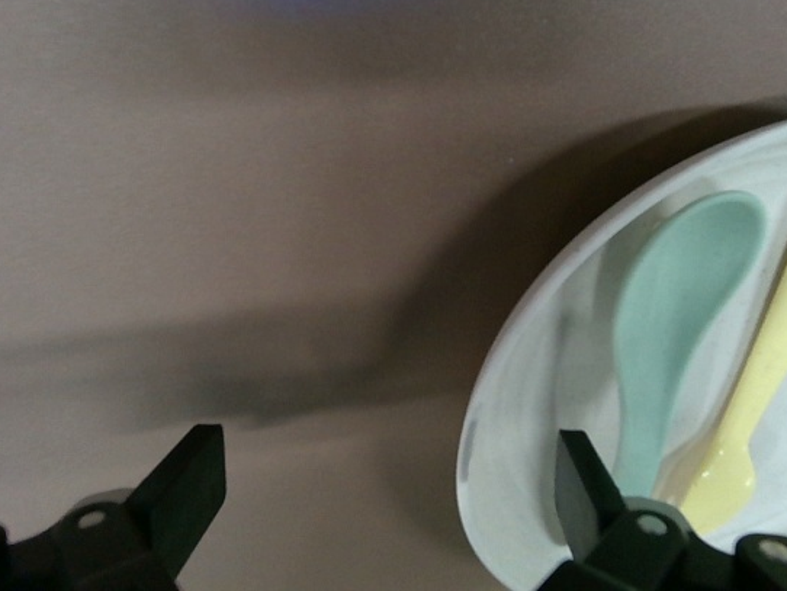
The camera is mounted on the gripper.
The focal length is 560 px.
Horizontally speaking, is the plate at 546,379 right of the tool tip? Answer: Yep
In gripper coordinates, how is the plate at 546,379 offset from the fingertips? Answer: 48 mm to the right, 20 mm up, 13 mm forward
